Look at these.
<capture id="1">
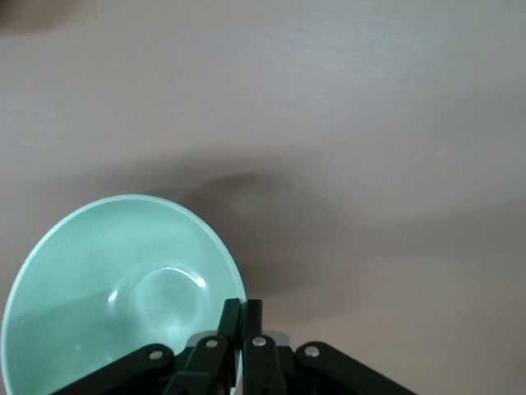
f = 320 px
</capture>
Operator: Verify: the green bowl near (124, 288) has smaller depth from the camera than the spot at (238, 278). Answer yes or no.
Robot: no
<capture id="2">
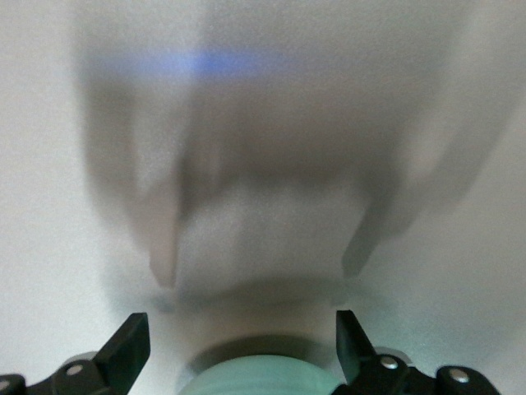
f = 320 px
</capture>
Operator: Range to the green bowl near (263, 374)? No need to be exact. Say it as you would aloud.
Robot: six inches
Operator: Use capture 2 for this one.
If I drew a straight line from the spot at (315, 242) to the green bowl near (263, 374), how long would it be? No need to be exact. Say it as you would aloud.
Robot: three inches
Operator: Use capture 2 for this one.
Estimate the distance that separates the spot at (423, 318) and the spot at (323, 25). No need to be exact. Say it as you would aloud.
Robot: six inches
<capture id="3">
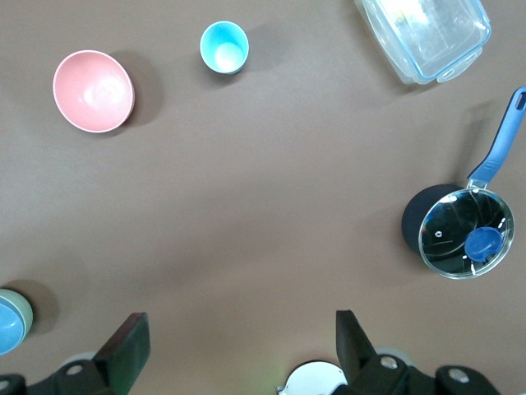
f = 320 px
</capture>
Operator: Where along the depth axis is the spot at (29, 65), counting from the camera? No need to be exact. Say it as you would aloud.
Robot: twenty-three inches
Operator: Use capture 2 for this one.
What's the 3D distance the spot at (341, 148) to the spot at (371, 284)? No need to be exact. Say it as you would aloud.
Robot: three inches
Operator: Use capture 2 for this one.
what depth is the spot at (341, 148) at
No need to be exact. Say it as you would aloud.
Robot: five inches
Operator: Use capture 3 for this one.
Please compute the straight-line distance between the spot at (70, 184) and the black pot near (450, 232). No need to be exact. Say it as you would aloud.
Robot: twenty-eight inches
